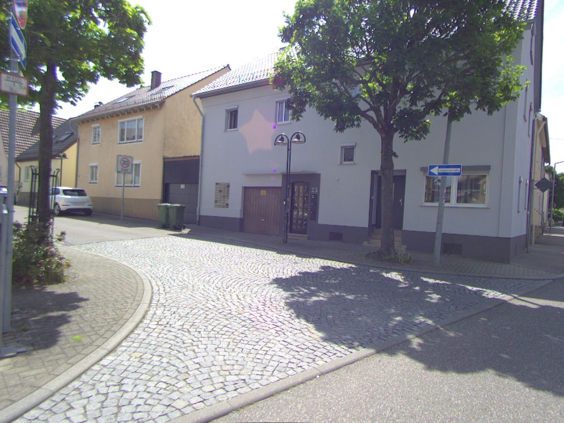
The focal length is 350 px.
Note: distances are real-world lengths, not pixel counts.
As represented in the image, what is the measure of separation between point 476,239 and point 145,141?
1779cm

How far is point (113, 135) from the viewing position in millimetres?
22513

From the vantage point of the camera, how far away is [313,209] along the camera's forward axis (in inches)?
553

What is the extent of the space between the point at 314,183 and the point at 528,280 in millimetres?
7735

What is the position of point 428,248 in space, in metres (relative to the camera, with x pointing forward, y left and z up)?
(11.58, -4.83, -1.17)

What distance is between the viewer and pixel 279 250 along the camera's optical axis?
1005 centimetres

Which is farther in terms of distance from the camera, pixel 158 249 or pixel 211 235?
pixel 211 235

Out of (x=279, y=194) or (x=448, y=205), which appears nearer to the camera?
(x=448, y=205)

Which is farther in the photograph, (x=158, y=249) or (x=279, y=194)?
(x=279, y=194)

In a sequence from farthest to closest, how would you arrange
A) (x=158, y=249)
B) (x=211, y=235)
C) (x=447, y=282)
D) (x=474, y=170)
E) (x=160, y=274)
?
1. (x=211, y=235)
2. (x=474, y=170)
3. (x=158, y=249)
4. (x=447, y=282)
5. (x=160, y=274)

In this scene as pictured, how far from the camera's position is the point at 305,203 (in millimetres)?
16266

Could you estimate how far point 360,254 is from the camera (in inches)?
385

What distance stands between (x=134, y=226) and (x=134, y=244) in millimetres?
4843

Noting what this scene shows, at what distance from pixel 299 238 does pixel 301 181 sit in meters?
2.57

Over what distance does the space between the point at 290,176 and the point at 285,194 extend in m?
2.69

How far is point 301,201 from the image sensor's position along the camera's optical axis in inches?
573

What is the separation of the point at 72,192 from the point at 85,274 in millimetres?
15678

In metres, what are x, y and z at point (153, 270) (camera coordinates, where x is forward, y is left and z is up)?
(7.13, 2.67, -1.19)

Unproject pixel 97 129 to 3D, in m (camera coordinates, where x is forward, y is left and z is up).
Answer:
(23.68, 12.73, 5.40)

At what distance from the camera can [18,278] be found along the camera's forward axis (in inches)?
205

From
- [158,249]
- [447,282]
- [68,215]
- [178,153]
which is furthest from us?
[178,153]

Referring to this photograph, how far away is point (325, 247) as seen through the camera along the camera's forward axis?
437 inches

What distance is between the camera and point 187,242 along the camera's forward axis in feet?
35.9
